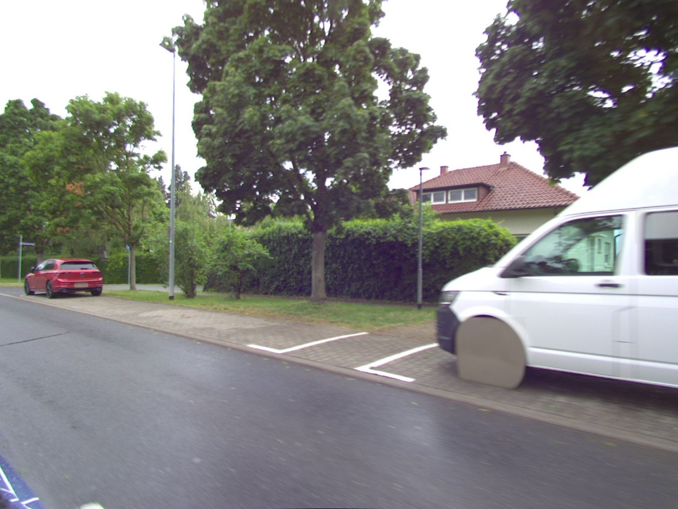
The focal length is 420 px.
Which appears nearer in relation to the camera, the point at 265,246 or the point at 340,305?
the point at 340,305

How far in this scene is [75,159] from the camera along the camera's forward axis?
1787 centimetres

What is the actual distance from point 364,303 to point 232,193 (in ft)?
20.6

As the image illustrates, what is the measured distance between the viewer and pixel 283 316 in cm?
1042

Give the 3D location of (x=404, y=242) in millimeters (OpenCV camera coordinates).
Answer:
(2230, -382, 14502)

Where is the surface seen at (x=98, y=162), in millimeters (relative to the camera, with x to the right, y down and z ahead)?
(-10934, -4056, 19037)

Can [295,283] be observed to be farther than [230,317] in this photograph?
Yes

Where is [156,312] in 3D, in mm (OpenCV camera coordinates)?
(-4786, 1477, 11016)

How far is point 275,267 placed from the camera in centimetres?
1909

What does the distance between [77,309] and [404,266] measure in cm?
1019

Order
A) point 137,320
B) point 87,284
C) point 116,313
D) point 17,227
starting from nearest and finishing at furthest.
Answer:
point 137,320 < point 116,313 < point 87,284 < point 17,227

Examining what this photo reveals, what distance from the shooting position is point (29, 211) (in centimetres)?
2772

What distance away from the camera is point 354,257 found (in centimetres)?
1594

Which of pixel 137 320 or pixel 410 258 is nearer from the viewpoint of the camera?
pixel 137 320

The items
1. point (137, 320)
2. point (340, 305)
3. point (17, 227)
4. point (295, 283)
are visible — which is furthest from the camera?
point (17, 227)

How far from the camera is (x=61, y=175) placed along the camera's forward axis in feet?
58.4

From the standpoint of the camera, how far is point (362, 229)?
15.3m

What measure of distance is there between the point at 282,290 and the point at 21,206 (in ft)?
82.7

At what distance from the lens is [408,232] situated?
47.1 feet

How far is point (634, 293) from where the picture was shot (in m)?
3.89

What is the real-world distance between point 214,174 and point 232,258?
5.19 metres

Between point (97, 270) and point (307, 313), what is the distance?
32.7ft

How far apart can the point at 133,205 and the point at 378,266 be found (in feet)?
43.3
